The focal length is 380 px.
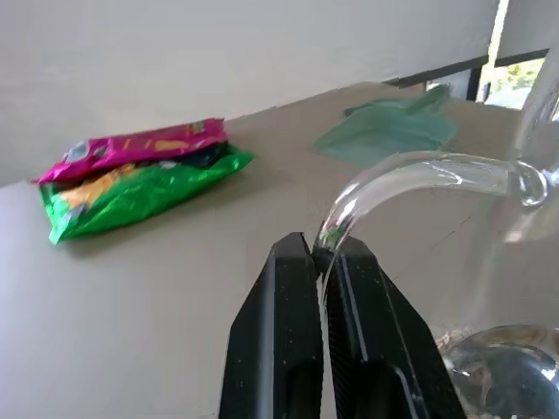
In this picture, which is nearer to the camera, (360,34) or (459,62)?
(360,34)

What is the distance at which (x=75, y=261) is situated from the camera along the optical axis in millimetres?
297

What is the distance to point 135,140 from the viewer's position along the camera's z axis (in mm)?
417

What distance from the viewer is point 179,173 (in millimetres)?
368

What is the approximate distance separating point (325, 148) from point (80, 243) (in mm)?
294

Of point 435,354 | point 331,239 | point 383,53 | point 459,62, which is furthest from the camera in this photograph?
point 459,62

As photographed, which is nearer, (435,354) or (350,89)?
(435,354)

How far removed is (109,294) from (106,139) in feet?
0.712

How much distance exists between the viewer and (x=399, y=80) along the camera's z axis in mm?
986

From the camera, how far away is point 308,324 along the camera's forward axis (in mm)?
62

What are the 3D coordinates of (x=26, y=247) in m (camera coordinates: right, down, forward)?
(-0.216, 0.033, 0.317)

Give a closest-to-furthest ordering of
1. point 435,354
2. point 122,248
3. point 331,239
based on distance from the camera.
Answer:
point 435,354
point 331,239
point 122,248

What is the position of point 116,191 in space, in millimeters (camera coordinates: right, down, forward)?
(-147, -16, 338)

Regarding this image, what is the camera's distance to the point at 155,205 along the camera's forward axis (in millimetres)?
348

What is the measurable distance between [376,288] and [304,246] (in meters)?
0.018

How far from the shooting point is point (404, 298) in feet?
0.226

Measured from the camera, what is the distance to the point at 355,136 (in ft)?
1.633

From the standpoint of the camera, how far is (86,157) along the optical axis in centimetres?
38.1

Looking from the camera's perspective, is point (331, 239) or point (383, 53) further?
point (383, 53)

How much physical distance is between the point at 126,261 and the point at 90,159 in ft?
0.472

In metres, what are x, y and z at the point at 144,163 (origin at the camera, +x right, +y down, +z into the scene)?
(-0.138, -0.047, 0.385)

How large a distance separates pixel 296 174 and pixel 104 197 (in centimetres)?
19.4

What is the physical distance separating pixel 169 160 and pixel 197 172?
0.128 feet
